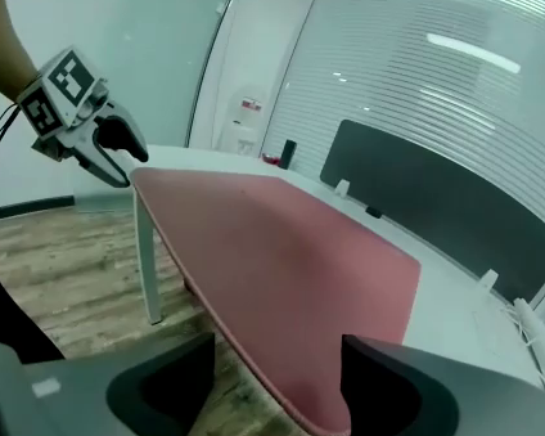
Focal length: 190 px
- If I'm looking through this camera, how far away is the surface at (243, 66)?
- I'd say 1.700 metres.
- Of the two, the surface at (205, 112) and the surface at (428, 227), which is closest to the camera?
- The surface at (428, 227) is the nearer one.
- Depth reading at the surface at (360, 198)?
- Its depth is about 0.605 metres.
- Would you say the surface at (315, 234) sits under 0.16 metres away from the camera? Answer yes or no.
- no
